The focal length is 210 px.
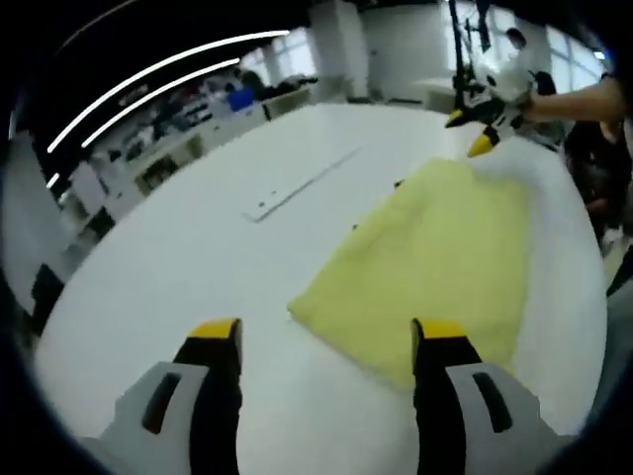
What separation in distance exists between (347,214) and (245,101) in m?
2.45

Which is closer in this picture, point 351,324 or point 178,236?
point 351,324

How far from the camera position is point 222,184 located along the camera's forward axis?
0.45m

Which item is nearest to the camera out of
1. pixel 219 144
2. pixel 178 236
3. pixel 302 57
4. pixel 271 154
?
pixel 178 236

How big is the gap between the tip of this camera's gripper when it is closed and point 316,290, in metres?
0.07

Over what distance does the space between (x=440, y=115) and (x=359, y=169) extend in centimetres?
52.6

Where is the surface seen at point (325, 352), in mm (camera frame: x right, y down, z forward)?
(0, 102, 159)

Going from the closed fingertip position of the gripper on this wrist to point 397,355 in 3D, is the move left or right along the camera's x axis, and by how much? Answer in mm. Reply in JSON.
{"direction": "right", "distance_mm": 60}

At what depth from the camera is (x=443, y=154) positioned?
0.37 m

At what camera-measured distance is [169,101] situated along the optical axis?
3383mm

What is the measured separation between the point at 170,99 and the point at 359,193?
596.5 centimetres

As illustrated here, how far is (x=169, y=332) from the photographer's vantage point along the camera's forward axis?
186 millimetres

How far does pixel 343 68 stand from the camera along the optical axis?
3.08 m

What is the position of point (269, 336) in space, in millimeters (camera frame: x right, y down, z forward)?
(-53, 98, 177)

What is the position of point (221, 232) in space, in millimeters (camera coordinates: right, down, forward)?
(-168, -2, 311)

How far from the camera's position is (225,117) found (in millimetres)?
1845

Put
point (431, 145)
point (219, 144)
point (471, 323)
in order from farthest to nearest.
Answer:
point (219, 144)
point (431, 145)
point (471, 323)

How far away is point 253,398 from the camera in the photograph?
0.13m

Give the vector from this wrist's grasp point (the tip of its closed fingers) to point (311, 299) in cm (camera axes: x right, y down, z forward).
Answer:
(-1.1, 1.2, 6.8)

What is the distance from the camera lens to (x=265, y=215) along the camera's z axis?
0.32 meters

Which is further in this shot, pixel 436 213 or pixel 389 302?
pixel 436 213

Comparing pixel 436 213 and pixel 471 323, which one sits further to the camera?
pixel 436 213

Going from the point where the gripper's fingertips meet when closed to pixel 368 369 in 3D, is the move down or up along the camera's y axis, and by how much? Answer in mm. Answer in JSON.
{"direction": "down", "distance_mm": 59}

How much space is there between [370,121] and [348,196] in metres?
0.42

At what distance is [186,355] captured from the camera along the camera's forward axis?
6.2 centimetres

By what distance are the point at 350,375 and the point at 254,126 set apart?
2.36 m

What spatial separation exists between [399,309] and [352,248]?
0.09m
